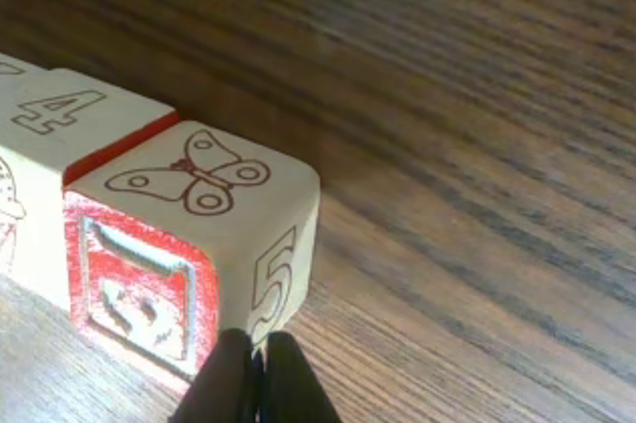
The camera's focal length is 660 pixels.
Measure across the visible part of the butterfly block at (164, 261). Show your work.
Real size ≈ 4.7 cm
Edge pixels: (72, 316), (314, 175)
Size in the image = sqrt((314 - 72)^2 + (316 - 175)^2) = 280 px
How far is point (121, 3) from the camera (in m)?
0.122
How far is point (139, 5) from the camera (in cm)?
11.9
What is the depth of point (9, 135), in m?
0.109
